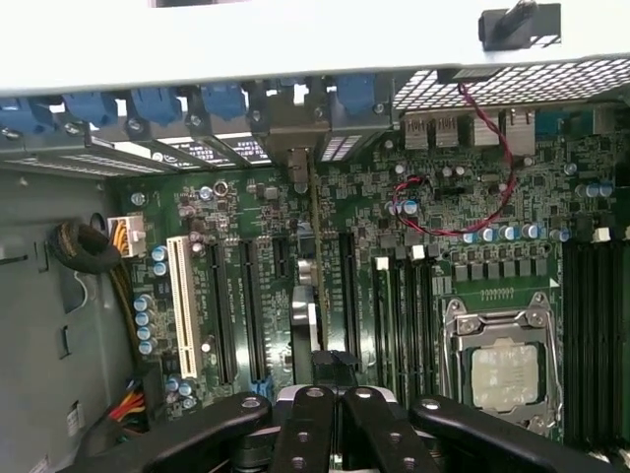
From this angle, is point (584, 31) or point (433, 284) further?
point (433, 284)

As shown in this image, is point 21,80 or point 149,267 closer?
point 21,80

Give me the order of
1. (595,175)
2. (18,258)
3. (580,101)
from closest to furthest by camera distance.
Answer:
(18,258) → (580,101) → (595,175)

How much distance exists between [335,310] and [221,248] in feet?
0.264

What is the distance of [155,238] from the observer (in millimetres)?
239

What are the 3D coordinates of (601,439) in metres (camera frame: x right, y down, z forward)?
(0.191, 0.132, 0.255)

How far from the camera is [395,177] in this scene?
240 millimetres

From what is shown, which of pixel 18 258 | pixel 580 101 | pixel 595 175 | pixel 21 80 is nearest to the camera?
pixel 21 80

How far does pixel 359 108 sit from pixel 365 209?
0.121 m

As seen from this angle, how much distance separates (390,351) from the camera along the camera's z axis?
0.248 metres

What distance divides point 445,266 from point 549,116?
10.8 centimetres

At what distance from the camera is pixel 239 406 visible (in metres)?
0.098

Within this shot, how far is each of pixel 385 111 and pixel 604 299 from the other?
219mm

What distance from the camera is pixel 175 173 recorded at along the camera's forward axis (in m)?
0.236

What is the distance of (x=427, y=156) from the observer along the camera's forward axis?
9.32 inches

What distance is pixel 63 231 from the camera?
0.583ft

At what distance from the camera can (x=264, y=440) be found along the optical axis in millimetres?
94

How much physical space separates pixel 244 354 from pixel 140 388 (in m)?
0.063

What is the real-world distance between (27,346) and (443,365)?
0.739 feet

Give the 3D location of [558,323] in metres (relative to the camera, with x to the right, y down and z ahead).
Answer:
(0.161, 0.054, 0.252)

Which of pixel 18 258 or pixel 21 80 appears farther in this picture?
pixel 18 258

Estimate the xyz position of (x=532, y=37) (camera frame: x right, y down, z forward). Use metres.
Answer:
(0.051, -0.048, 0.090)

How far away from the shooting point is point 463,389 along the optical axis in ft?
0.816
